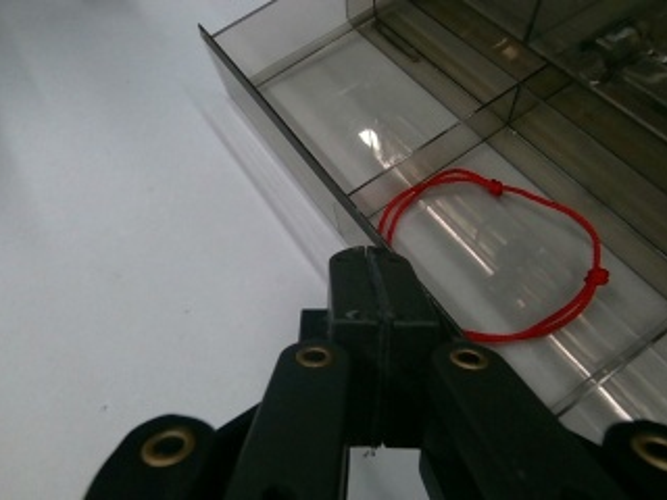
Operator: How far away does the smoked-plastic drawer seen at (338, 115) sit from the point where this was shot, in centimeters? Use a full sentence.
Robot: The smoked-plastic drawer seen at (338, 115) sits 16.3 cm from the camera.
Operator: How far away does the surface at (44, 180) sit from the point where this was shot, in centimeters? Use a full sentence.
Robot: The surface at (44, 180) sits 16.6 cm from the camera.
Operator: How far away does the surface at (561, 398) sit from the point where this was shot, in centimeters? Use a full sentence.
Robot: The surface at (561, 398) sits 11.3 cm from the camera.
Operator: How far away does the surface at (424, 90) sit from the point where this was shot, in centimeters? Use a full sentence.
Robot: The surface at (424, 90) sits 16.3 cm from the camera.
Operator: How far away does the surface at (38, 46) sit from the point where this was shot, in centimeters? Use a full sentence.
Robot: The surface at (38, 46) sits 20.5 cm from the camera.
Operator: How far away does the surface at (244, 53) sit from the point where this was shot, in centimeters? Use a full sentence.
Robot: The surface at (244, 53) sits 18.5 cm from the camera.
